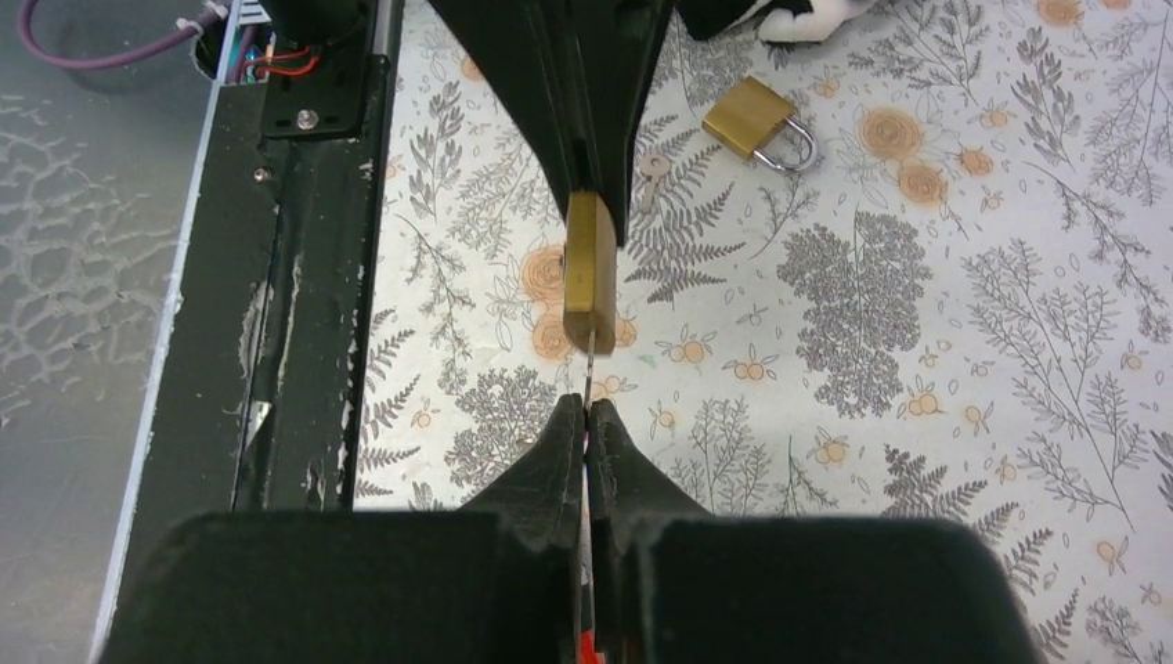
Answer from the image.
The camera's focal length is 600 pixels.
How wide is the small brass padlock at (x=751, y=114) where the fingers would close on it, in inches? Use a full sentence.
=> The span of the small brass padlock at (x=751, y=114) from edge to edge is 1.8 in.
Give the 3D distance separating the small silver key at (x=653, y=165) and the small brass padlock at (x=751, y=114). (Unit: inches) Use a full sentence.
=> As the crow flies, the small silver key at (x=653, y=165) to the small brass padlock at (x=751, y=114) is 2.7 in.
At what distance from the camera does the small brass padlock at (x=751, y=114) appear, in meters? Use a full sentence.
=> Measured from the camera, the small brass padlock at (x=751, y=114) is 0.380 m away.
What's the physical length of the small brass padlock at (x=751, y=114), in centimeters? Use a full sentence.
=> At full length, the small brass padlock at (x=751, y=114) measures close to 7.3 cm.
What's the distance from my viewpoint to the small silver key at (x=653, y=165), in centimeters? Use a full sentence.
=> The camera sees the small silver key at (x=653, y=165) at a depth of 39.1 cm.
